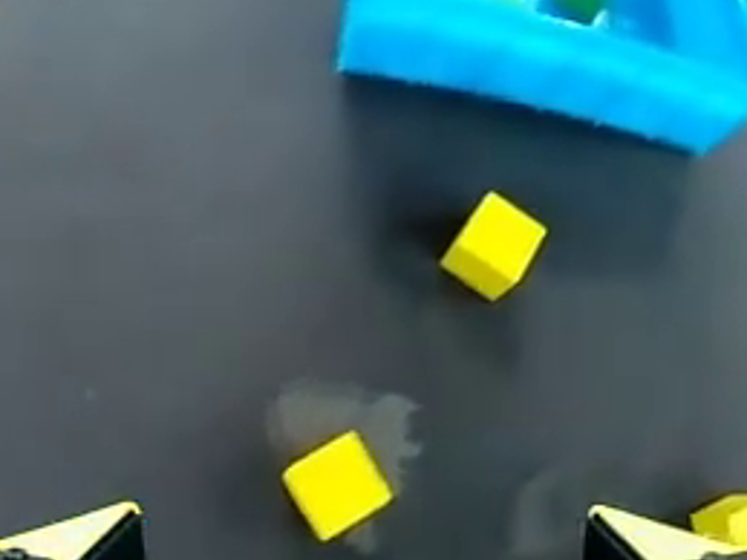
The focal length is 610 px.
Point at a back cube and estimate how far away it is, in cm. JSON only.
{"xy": [336, 489], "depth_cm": 21.8}
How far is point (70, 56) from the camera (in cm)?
28.1
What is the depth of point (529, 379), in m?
0.268
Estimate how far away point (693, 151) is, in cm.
31.1
